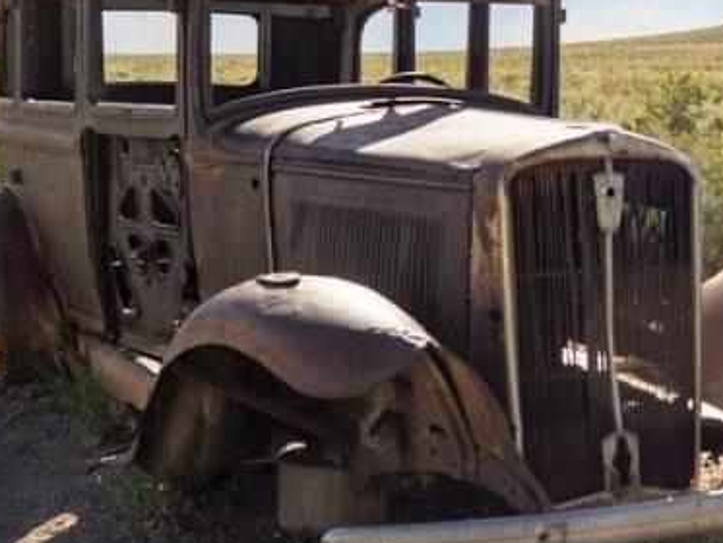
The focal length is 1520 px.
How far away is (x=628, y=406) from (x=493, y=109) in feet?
5.11

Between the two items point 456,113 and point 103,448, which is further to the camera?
point 103,448

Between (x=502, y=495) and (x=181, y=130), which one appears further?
(x=181, y=130)

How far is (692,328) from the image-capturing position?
4.92 meters

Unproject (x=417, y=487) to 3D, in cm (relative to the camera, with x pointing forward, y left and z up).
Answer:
(500, -19, -71)

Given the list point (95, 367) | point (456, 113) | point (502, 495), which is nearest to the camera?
point (502, 495)

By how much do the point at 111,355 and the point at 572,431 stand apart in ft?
8.35

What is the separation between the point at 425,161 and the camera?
4.83m

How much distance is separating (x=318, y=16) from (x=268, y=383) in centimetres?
211

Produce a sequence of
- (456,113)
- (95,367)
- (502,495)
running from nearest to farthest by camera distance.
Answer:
(502,495), (456,113), (95,367)

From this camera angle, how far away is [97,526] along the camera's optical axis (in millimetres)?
6017

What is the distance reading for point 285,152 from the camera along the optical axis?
5.41 metres

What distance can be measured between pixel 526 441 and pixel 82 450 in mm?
2888

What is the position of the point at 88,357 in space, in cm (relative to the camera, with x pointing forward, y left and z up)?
(728, 126, -40)

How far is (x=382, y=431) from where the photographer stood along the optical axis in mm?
4696

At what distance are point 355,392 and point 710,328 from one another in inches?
77.8

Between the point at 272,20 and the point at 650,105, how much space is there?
19.7ft

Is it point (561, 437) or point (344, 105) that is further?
point (344, 105)

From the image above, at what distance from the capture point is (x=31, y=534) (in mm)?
6068

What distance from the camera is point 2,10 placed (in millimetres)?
7735

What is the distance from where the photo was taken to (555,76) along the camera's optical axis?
6.22 meters

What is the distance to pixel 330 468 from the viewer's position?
15.6ft

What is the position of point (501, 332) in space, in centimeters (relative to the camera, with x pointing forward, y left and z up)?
(460, -42, -19)
